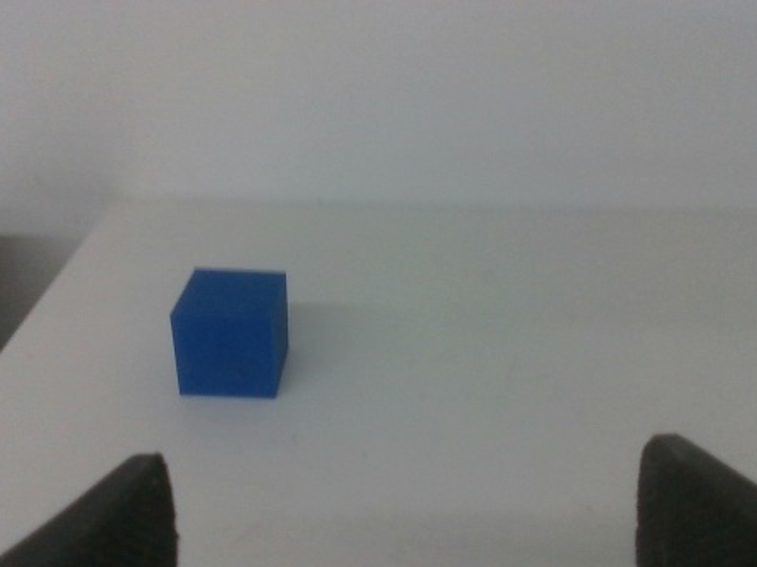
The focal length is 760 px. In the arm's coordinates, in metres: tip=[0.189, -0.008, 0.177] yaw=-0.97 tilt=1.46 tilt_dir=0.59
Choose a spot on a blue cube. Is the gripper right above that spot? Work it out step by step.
Blue cube: at (231, 332)
Where the gripper would land: below the image
Gap right in the image ≈ -0.079 m
Gap up in the image ≈ 0.247 m
Image right, in the arm's axes = (cos(yaw), sin(yaw)) = (cos(-0.97), sin(-0.97)) = (0.565, -0.825)
Image up, in the arm's axes = (-sin(yaw), cos(yaw)) = (0.825, 0.565)
Move = gap right × image right + gap up × image up = -0.079 × (0.565, -0.825) + 0.247 × (0.825, 0.565) = (0.159, 0.205) m
Target = tip + move = (0.189, -0.008) + (0.159, 0.205) = (0.348, 0.197) m
Distance to move = √(0.159² + 0.205²) = 0.259 m
Lined up (within 0.02 m)? 0.259 ≥ 0.02, so no
